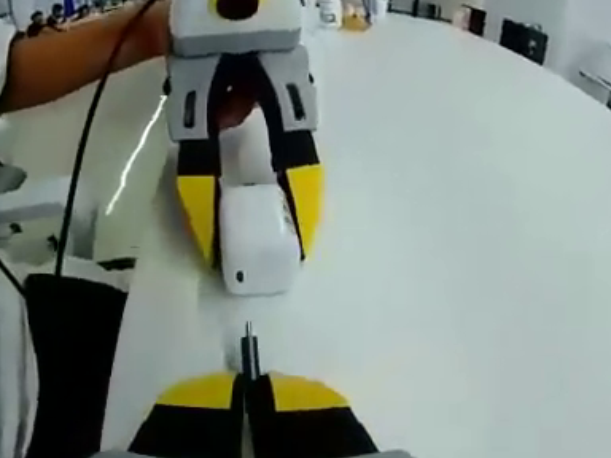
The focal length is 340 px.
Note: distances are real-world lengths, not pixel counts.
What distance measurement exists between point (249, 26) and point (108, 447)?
22.9 centimetres

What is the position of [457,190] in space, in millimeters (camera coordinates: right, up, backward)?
(126, 31, -256)

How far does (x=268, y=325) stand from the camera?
0.16 meters

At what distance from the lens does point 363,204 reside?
233 mm

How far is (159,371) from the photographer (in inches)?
5.26

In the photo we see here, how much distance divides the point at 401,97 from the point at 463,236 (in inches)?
10.43

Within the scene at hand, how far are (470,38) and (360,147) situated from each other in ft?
4.26

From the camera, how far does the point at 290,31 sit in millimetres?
181

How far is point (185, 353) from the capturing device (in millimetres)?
142

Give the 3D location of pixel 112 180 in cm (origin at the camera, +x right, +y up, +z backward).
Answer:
(-103.9, 26.9, -159.3)

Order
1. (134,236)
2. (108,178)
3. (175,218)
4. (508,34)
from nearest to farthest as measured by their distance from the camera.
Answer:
(175,218) < (134,236) < (108,178) < (508,34)

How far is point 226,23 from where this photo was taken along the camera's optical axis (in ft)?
0.54

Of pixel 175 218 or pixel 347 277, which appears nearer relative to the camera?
pixel 347 277

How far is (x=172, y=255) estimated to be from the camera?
0.19m

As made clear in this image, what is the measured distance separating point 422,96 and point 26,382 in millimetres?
584

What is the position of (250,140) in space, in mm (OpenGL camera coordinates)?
(-48, 80, -295)

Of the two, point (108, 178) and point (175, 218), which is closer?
point (175, 218)

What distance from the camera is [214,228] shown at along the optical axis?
0.574 feet

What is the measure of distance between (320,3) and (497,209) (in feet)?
2.72

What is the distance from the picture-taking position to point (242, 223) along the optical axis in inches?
6.34

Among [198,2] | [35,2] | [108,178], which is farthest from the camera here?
[35,2]

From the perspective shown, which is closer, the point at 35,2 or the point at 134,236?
the point at 134,236

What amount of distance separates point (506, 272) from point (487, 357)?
6.8 cm
